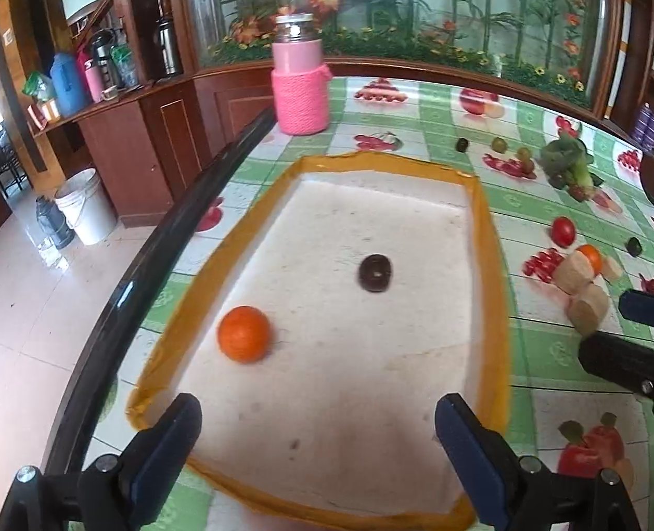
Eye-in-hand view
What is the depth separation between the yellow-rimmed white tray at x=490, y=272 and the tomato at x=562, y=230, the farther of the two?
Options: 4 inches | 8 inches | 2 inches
2 inches
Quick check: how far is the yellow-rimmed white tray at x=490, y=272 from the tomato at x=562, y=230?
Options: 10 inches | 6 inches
6 inches
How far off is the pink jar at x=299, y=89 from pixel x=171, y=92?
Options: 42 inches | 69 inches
42 inches
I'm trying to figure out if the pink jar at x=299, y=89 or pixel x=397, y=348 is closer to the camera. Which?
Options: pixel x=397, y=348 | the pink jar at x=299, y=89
pixel x=397, y=348
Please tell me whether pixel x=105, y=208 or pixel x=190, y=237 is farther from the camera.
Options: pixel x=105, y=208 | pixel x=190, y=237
pixel x=105, y=208
